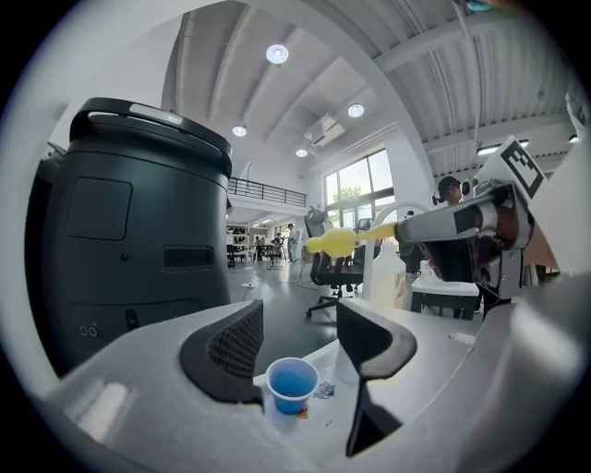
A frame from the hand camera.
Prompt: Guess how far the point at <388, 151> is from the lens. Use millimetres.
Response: About 3824 millimetres from the camera.

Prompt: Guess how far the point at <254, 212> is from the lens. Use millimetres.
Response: About 6088 millimetres from the camera.

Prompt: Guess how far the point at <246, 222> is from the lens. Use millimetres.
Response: About 6262 millimetres from the camera.

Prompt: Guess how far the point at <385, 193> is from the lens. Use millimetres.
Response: About 4185 millimetres from the camera.

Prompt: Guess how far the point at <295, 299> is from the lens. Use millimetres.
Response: About 1753 millimetres from the camera.

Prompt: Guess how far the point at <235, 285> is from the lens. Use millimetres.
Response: About 2311 millimetres from the camera.

